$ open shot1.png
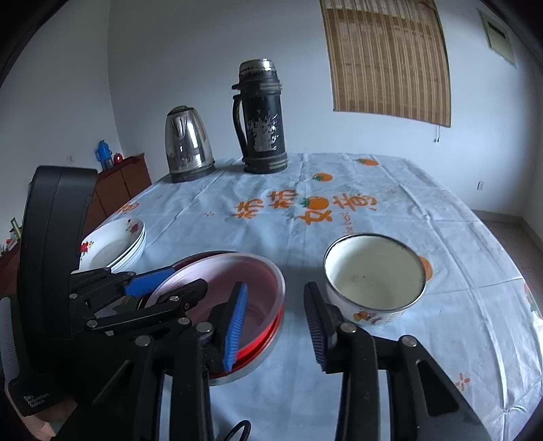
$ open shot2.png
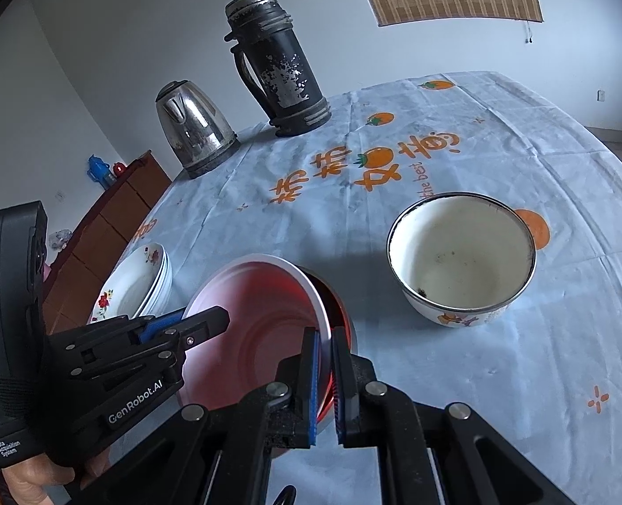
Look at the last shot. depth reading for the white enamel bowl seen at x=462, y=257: 207 millimetres
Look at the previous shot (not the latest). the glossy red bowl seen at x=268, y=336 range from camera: 108 millimetres
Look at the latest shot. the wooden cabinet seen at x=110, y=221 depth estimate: 1702 millimetres
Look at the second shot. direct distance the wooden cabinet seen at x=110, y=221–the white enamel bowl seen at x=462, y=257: 2283 millimetres
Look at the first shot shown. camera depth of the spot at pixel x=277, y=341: 179 millimetres
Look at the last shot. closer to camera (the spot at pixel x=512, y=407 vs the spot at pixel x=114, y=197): the spot at pixel x=512, y=407
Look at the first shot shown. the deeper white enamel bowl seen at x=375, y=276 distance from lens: 225 millimetres
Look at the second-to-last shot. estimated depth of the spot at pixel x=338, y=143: 1644 millimetres
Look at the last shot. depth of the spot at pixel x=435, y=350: 167 millimetres
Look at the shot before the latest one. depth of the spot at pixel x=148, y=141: 1948 millimetres
